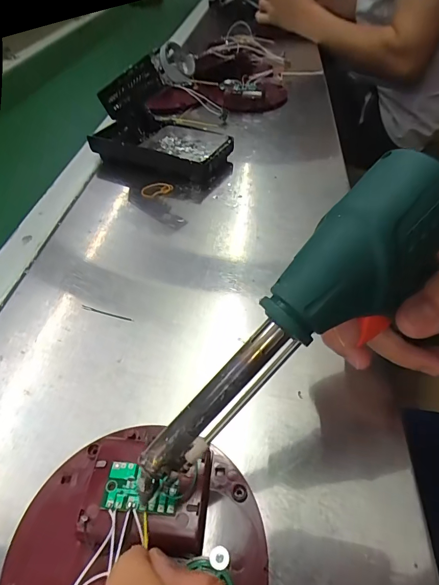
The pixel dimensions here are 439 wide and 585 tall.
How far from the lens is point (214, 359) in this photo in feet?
0.80

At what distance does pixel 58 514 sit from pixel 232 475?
91 mm

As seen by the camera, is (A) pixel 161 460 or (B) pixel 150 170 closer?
(A) pixel 161 460

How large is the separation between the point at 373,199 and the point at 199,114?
1.534 ft

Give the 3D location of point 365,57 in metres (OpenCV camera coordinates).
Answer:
(0.301, -0.484, 0.748)

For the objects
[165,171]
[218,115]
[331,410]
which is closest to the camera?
[331,410]

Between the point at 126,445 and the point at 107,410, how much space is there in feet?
0.13

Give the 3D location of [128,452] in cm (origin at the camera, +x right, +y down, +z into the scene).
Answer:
(-4.7, 8.4, 19.0)

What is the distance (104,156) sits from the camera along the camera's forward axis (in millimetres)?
466

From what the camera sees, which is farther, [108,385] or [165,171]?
[165,171]

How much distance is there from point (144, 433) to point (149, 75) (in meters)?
0.36

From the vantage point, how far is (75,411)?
228mm

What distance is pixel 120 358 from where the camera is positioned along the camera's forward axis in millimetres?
255

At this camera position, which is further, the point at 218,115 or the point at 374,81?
the point at 374,81

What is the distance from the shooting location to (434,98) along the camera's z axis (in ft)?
2.54

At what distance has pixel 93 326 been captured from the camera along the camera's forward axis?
10.92 inches

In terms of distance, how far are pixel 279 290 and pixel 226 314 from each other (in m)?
0.12

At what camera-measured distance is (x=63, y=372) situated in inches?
9.82

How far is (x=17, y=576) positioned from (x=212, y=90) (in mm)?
641

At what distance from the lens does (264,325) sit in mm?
150

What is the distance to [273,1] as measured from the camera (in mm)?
900

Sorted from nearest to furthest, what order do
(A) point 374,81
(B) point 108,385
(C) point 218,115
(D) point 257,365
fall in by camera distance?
(D) point 257,365 < (B) point 108,385 < (C) point 218,115 < (A) point 374,81

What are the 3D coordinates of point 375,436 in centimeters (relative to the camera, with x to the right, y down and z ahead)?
(11.1, 10.2, 25.7)
